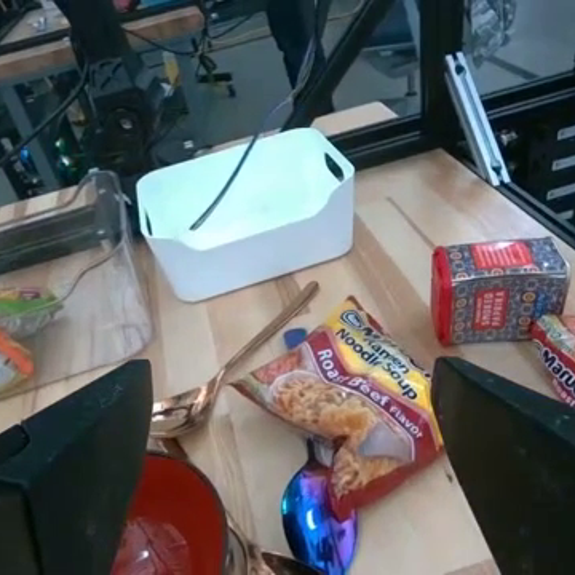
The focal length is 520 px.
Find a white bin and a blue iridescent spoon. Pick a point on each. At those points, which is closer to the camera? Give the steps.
White bin: at (277, 229), depth ≈ 45.7 cm
Blue iridescent spoon: at (320, 535), depth ≈ 29.1 cm
Compare the depths: 29.1 < 45.7
Closer: blue iridescent spoon
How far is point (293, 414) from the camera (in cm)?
32.6
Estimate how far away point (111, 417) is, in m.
0.080
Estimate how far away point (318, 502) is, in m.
0.300
